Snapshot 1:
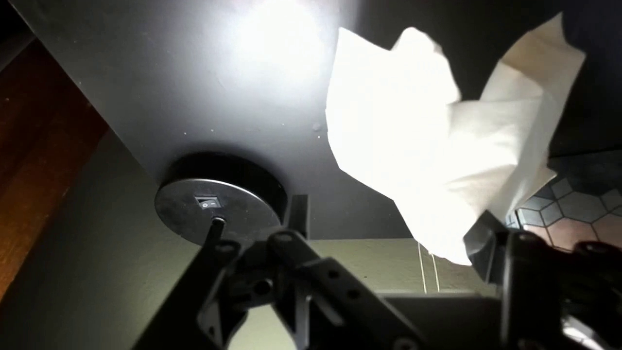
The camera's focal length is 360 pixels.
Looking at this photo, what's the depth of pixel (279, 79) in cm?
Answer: Approx. 24.6 centimetres
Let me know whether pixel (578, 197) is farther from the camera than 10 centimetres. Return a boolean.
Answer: True
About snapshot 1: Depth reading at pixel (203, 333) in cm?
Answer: Approx. 8.1 centimetres
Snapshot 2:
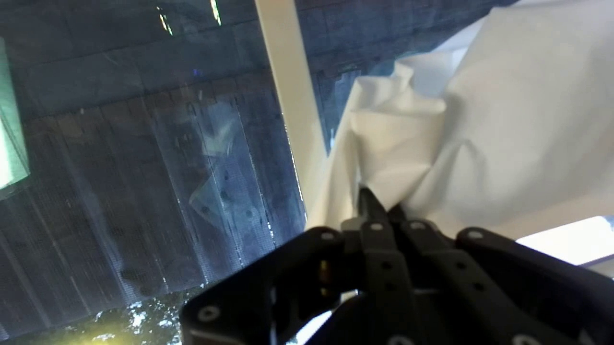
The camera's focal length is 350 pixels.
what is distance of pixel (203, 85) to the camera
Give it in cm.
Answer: Approx. 146.0 centimetres
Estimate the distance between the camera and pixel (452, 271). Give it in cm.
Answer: Approx. 9.5 centimetres
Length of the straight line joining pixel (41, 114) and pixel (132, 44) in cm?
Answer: Approx. 46.9 centimetres
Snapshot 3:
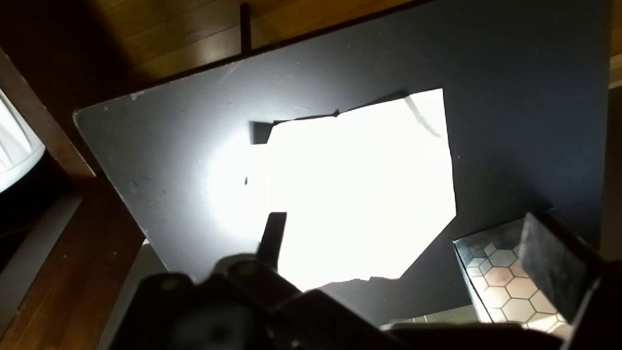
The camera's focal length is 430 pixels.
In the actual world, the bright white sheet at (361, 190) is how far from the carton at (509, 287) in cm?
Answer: Approx. 16.5 centimetres
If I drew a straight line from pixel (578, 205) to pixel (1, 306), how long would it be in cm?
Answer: Approx. 62.4 centimetres
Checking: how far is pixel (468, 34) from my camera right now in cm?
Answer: Approx. 36.7 centimetres
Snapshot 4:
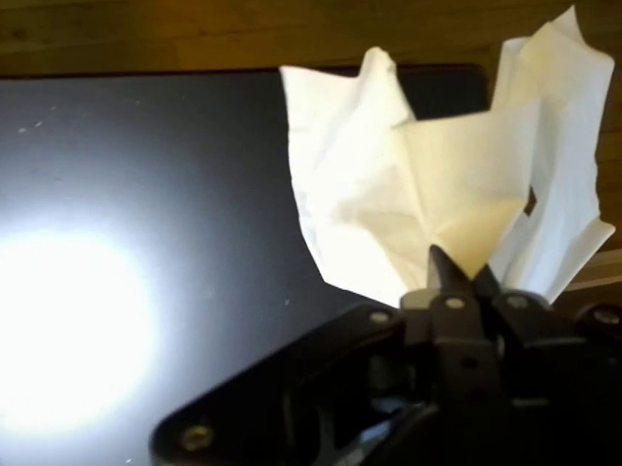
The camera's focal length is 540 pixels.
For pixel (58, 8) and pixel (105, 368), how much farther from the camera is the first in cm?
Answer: Approx. 53.8 centimetres
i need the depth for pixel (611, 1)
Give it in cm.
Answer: Approx. 99.9 centimetres
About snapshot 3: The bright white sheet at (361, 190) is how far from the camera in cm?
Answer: Approx. 44.2 centimetres
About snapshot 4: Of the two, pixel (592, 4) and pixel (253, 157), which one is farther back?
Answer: Pixel (592, 4)
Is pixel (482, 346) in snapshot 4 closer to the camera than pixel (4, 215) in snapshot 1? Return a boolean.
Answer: True
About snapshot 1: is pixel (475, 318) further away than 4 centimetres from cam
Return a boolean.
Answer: True
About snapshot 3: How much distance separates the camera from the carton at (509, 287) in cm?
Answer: Approx. 39.4 centimetres
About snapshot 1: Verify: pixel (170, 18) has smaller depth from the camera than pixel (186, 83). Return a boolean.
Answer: True
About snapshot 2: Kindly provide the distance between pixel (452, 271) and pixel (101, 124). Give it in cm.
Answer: Approx. 164.4 centimetres
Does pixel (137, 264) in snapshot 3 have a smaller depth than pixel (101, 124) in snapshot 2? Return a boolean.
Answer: True
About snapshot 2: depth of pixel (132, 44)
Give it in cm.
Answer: Approx. 137.2 centimetres
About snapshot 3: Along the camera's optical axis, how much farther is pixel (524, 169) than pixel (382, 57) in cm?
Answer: Approx. 6.1 centimetres
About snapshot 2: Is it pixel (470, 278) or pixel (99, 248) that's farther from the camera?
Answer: Pixel (99, 248)
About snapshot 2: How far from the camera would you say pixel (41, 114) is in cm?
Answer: Approx. 141.3 centimetres
